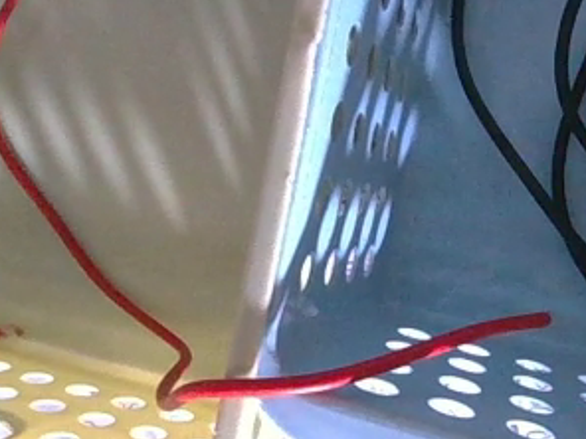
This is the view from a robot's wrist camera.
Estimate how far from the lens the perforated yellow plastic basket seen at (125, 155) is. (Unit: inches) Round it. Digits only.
9

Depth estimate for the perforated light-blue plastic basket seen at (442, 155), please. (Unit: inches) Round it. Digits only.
8

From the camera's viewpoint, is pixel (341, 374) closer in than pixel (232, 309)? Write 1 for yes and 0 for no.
1

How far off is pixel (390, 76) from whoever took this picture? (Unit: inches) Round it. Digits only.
7

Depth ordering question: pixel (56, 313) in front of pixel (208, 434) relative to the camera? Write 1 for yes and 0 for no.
0

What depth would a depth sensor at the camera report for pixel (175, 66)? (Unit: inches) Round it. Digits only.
9

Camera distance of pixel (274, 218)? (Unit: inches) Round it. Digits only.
5

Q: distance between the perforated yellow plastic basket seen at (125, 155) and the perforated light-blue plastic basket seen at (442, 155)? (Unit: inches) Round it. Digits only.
4

